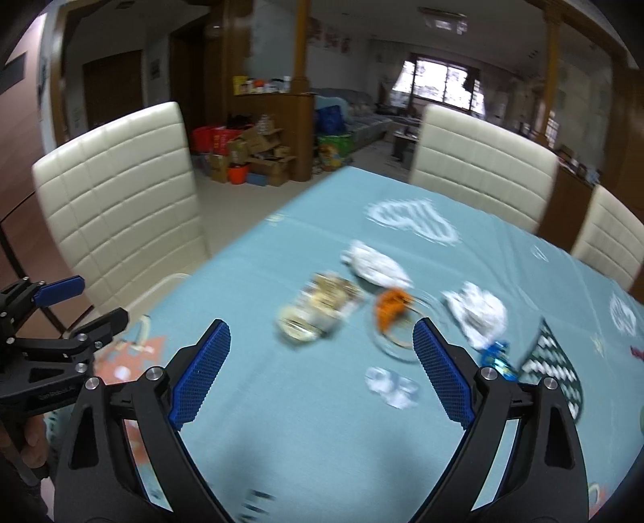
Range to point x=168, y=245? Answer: around 0.56 m
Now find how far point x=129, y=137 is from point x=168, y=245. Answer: around 0.30 m
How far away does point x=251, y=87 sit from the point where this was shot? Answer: around 2.04 m
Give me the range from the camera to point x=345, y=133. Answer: around 2.52 m
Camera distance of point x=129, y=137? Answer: around 0.37 m
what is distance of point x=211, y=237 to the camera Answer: around 1.60 m
